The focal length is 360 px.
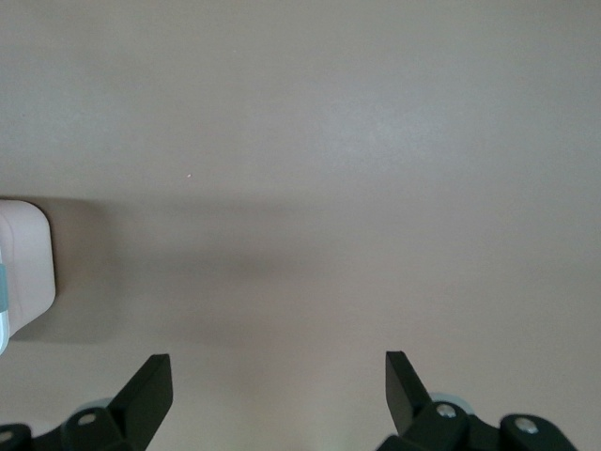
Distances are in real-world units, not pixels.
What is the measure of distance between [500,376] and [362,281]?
0.962ft

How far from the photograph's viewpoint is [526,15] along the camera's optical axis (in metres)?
0.515

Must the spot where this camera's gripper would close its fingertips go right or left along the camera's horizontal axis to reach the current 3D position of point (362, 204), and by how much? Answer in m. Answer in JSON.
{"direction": "right", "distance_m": 0.106}

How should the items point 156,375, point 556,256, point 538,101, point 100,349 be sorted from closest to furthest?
point 156,375 < point 538,101 < point 556,256 < point 100,349

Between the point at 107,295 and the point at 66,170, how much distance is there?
0.713 ft

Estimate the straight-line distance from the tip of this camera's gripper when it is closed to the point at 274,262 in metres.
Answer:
0.434

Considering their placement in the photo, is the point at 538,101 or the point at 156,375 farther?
the point at 538,101

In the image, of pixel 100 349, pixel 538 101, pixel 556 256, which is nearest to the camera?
pixel 538 101

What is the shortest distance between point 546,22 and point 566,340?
0.498 meters

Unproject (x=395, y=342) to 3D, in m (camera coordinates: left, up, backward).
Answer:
(-0.157, -0.195, -0.613)

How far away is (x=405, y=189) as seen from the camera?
1.859 feet

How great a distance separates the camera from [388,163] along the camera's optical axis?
0.561 metres

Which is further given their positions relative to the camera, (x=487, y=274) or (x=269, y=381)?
(x=269, y=381)

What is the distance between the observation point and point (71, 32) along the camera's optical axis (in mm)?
545

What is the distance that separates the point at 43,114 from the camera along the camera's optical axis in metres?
0.568

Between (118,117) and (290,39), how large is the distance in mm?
292

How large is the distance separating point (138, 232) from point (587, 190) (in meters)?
0.714

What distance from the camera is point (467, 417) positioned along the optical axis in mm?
100

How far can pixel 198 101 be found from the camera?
1.823ft

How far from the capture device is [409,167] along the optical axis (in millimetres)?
560

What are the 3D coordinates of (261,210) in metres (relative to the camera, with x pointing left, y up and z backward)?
(0.066, 0.026, -0.582)

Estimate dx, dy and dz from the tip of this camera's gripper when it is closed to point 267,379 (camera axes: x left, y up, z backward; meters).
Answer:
(0.052, -0.207, -0.471)

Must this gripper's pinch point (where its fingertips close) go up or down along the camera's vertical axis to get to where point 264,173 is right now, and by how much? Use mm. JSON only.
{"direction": "up", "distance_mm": 144}

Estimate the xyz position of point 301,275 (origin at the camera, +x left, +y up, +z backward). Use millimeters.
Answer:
(1, -80, -599)

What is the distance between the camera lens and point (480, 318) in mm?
599

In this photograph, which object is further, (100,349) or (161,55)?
(100,349)

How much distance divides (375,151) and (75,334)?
1.967 feet
